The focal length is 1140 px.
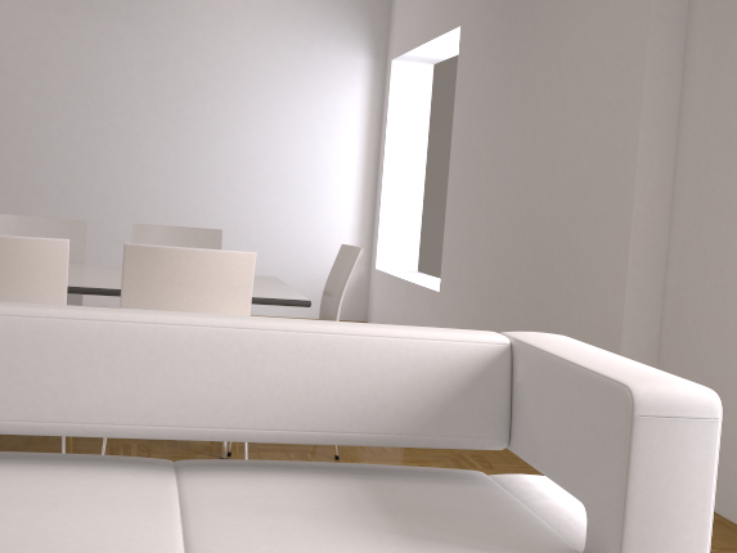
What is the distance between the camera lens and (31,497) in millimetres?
2193

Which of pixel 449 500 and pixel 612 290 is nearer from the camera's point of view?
pixel 449 500

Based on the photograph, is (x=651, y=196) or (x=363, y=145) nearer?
(x=651, y=196)

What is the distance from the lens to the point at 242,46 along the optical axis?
10.4m

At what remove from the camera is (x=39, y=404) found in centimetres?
241

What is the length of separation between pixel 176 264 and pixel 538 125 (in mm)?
2977

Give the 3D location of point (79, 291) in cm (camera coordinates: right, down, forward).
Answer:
(-113, 6, 445)

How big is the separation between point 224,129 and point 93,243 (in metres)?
1.57

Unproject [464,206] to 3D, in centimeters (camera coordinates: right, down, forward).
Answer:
(66, -48, 779)

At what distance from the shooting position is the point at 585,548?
2.16m

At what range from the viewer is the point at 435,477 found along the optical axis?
2635 mm

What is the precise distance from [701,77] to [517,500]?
9.85 ft

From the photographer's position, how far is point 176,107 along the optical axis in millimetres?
10336

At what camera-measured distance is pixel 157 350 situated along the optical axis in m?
2.47

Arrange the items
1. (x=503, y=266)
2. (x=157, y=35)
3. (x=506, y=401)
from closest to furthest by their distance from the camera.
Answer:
(x=506, y=401)
(x=503, y=266)
(x=157, y=35)

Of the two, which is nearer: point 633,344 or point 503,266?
point 633,344

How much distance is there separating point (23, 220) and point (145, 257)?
2157mm

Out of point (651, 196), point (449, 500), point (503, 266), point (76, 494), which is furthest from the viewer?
point (503, 266)

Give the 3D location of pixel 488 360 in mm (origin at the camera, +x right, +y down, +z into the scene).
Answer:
(275, 193, 2622)

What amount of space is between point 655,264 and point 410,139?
5.60 m

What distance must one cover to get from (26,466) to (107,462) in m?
0.18

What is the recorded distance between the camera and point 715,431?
205 cm

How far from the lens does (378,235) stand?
416 inches
